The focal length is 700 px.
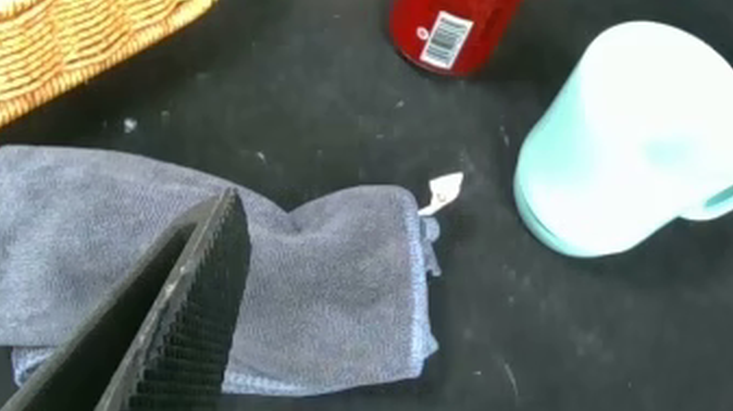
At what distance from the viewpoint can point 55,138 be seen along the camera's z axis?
0.307 metres

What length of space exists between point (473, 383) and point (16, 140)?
0.214 metres

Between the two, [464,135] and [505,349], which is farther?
[464,135]

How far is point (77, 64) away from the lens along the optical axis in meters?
0.310

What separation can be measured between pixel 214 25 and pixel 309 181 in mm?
92

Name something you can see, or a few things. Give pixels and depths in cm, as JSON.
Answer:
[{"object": "mug", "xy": [640, 142], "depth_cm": 26.6}, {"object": "cloth", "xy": [325, 296], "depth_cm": 25.6}]

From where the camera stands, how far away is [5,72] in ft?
0.934

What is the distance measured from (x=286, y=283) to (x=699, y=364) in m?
0.205

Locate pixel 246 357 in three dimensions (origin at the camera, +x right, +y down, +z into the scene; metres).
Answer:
(-0.043, 0.056, 0.263)

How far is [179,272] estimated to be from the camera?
0.098m

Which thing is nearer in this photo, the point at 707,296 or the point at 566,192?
the point at 566,192

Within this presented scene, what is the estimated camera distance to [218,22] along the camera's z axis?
1.142ft

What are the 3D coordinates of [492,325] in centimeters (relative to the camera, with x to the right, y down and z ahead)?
(5.7, 5.4, 31.1)

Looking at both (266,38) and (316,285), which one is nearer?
(316,285)

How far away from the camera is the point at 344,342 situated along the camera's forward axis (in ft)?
0.853

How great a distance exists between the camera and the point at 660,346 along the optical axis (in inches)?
12.66

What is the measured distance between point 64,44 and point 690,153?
9.94 inches

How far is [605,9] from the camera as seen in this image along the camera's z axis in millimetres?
409
